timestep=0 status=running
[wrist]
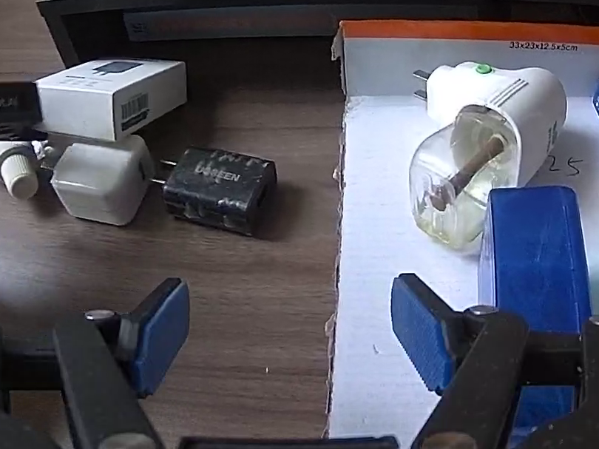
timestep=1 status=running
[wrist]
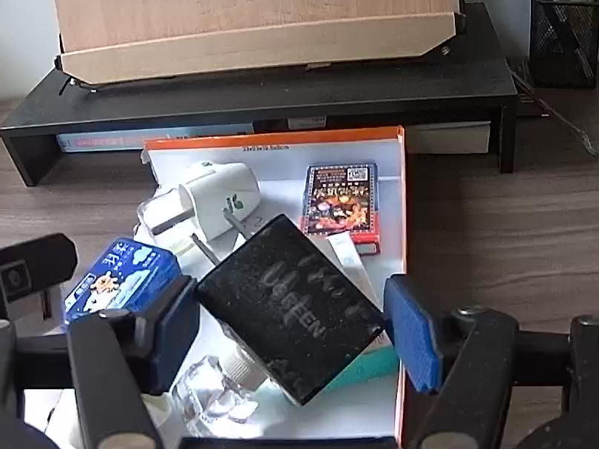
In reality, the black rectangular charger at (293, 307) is 4 cm wide.
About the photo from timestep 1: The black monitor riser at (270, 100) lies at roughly 45 cm from the camera.
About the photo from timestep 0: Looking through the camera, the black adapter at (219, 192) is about 25 cm away.
